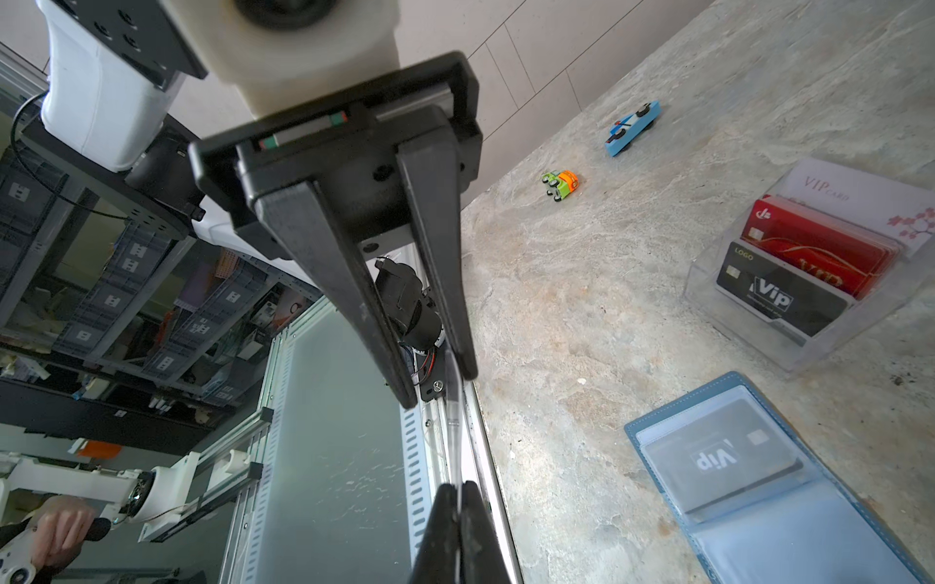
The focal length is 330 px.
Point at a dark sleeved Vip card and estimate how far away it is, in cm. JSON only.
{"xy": [790, 299], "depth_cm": 25.7}
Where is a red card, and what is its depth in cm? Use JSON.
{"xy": [839, 252], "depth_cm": 23.7}
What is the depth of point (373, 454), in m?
0.500
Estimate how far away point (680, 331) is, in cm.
32.7
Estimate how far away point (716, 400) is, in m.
0.279
